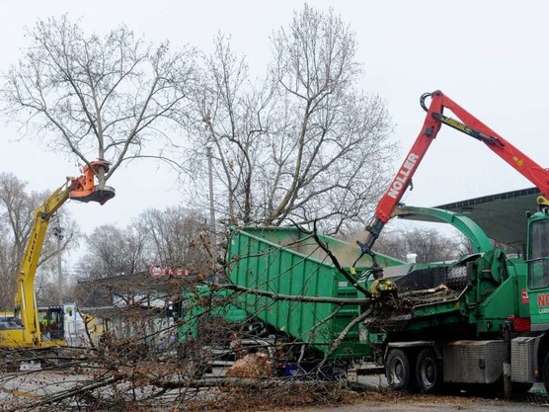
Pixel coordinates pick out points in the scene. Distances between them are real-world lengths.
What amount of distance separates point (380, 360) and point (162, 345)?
5532mm

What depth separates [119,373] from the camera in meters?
10.6

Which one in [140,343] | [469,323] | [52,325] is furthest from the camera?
[52,325]

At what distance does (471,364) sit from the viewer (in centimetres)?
1286

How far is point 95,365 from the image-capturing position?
10.9m

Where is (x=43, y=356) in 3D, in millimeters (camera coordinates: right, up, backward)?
(-3325, -2165, -11045)

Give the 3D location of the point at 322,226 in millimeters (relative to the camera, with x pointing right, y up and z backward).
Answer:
(1609, -697, -25587)

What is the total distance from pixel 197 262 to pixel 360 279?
12.2ft

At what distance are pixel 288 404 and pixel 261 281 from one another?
527 centimetres

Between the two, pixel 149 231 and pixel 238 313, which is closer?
pixel 238 313

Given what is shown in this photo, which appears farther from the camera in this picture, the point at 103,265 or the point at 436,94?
the point at 103,265

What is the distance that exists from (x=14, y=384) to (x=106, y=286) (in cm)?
196

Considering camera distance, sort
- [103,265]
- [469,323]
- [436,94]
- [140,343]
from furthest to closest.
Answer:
[103,265]
[436,94]
[469,323]
[140,343]

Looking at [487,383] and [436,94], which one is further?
[436,94]

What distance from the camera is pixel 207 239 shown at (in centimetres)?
1372

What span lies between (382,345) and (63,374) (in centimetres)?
678

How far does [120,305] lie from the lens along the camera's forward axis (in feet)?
39.2

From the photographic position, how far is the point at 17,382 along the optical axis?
37.1 ft

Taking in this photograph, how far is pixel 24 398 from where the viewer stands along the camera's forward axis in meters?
10.6

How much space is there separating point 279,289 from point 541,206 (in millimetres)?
5875

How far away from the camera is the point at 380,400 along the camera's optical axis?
1244cm

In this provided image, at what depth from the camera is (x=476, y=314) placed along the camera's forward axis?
13080 mm

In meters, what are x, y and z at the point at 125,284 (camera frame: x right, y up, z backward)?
(-2.24, -1.18, -11.54)
